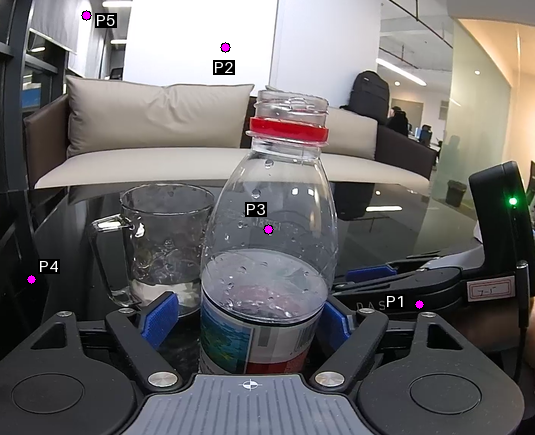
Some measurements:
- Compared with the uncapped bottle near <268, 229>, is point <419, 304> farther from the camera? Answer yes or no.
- yes
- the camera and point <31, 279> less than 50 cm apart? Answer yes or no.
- yes
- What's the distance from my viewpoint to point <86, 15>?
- The camera sees point <86, 15> at a depth of 280.8 cm.
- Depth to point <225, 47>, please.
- Relative to the camera, point <225, 47> sits at a depth of 161.2 cm.
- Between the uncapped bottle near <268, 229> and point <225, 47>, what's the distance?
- The Euclidean distance from the uncapped bottle near <268, 229> to point <225, 47> measures 188.8 cm.
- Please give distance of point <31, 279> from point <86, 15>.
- Measured point to point, point <31, 279> and point <86, 15> are 473.7 cm apart.
